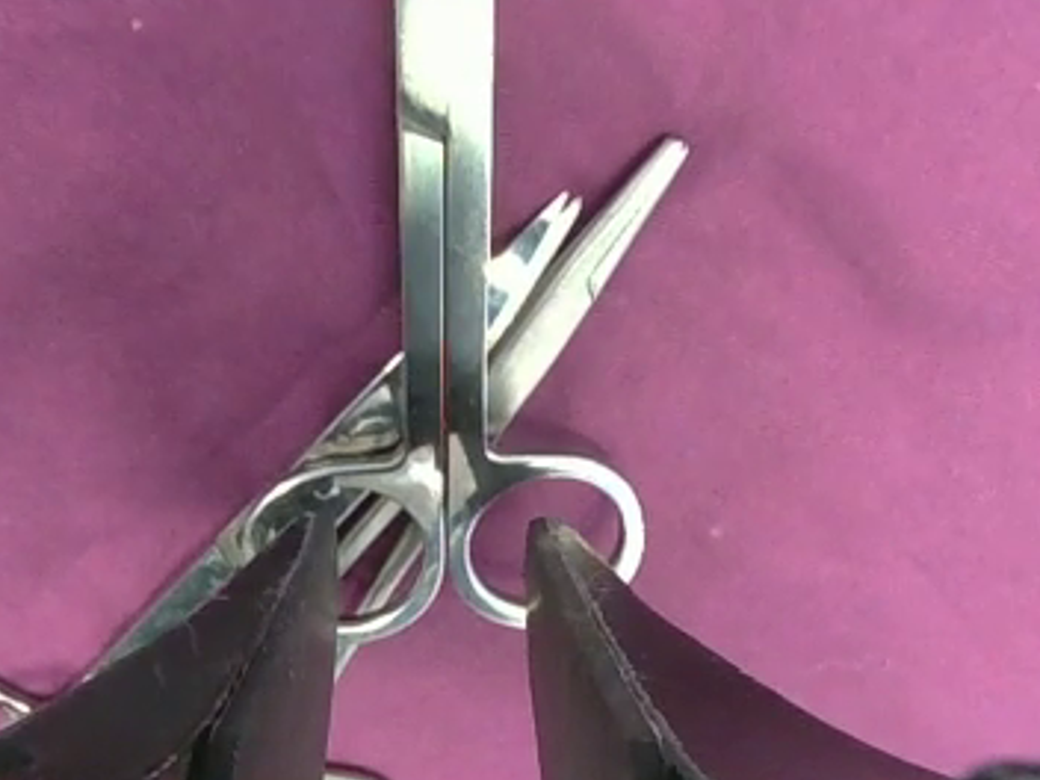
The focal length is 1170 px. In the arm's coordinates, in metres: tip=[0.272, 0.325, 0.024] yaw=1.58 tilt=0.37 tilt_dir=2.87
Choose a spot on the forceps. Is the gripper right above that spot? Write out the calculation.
Forceps: at (574, 264)
Where the gripper would land: (423, 512)
Gap right in the picture ≈ 0.018 m
Gap up in the picture ≈ 0.036 m
Picture right, in the arm's axes = (cos(yaw), sin(yaw)) = (cos(1.58), sin(1.58)) = (-0.009, 1.000)
Picture up, in the arm's axes = (-sin(yaw), cos(yaw)) = (-1.000, -0.009)
Move = gap right · picture right + gap up · picture up = 0.018 · (-0.009, 1.000) + 0.036 · (-1.000, -0.009) = (-0.036, 0.018) m
Goal = tip + move = (0.272, 0.325) + (-0.036, 0.018) = (0.236, 0.343) m
Distance to move = √((-0.036)² + 0.018²) = 0.040 m
Lined up (within 0.02 m)? 0.040 ≥ 0.02, so no
